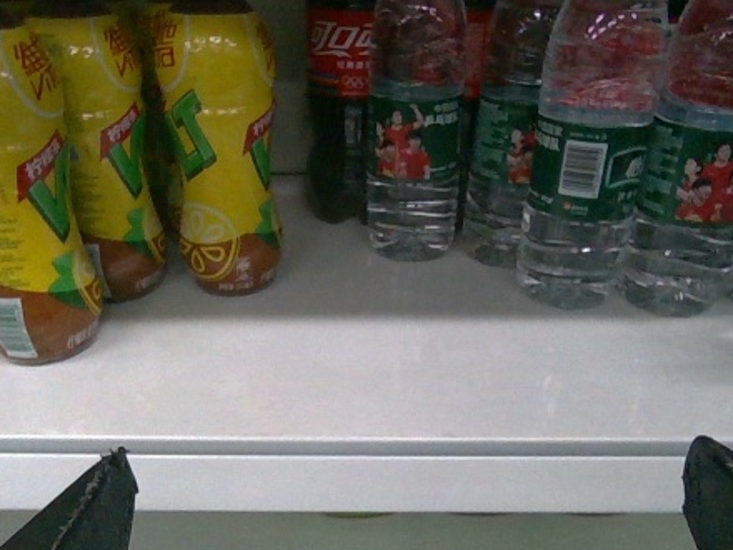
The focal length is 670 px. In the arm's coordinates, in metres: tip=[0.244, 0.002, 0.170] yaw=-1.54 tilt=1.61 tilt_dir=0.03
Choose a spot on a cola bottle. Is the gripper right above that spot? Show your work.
Cola bottle: at (339, 100)
Going straight down, the gripper lands: below the picture
Offset right in the picture ~ -0.008 m
Offset up in the picture ~ 0.425 m
Picture right, in the arm's axes = (cos(yaw), sin(yaw)) = (cos(-1.54), sin(-1.54)) = (0.031, -1.000)
Picture up, in the arm's axes = (-sin(yaw), cos(yaw)) = (1.000, 0.031)
Move = offset right * picture right + offset up * picture up = -0.008 * (0.031, -1.000) + 0.425 * (1.000, 0.031) = (0.425, 0.021) m
Goal = tip + move = (0.244, 0.002) + (0.425, 0.021) = (0.669, 0.023) m
Distance to move = sqrt(0.425**2 + 0.021**2) = 0.426 m
Lined up (within 0.02 m)? 0.426 >= 0.02, so no
